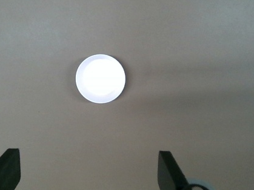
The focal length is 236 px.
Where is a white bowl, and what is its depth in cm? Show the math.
Pixel: (100, 78)
Endpoints: (75, 78), (125, 78)
Span in pixels = 125 - 75 = 50 px
True span ≈ 12.7 cm
Depth = focal length * true span / span in pixels = 236 * 12.7 / 50 = 59.9 cm
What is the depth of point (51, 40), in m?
0.60
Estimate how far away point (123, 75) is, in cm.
58.8
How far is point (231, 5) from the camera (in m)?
0.57
